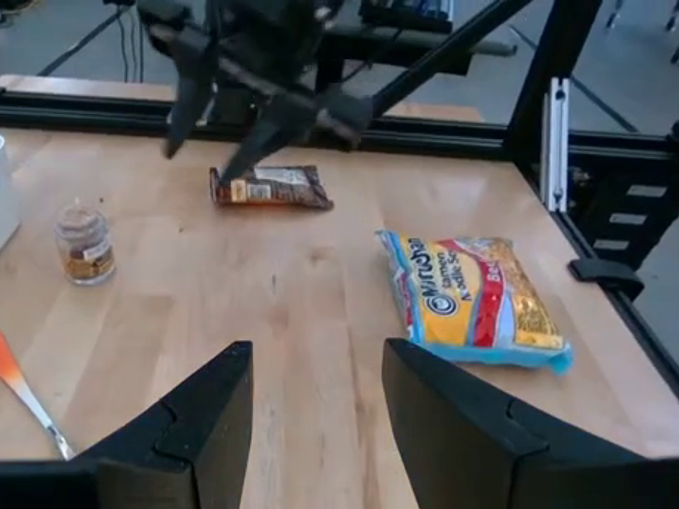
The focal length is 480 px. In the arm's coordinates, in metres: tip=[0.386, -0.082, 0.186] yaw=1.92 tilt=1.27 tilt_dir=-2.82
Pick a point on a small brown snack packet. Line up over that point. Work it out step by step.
Small brown snack packet: pixel (269, 187)
Spot straight below the gripper: below the picture
Error right in the picture ≈ 0.000 m
Error up in the picture ≈ 0.363 m
Picture right, in the arm's axes = (cos(yaw), sin(yaw)) = (cos(1.92), sin(1.92)) = (-0.342, 0.940)
Picture up, in the arm's axes = (-sin(yaw), cos(yaw)) = (-0.940, -0.342)
Move = error right × picture right + error up × picture up = 0.000 × (-0.342, 0.940) + 0.363 × (-0.940, -0.342) = (-0.341, -0.124) m
New position = tip + move = (0.386, -0.082) + (-0.341, -0.124) = (0.045, -0.206) m
Length of the move = √((-0.341)² + (-0.124)²) = 0.363 m
Already lined up (within 0.02 m)? 0.363 ≥ 0.02, so no
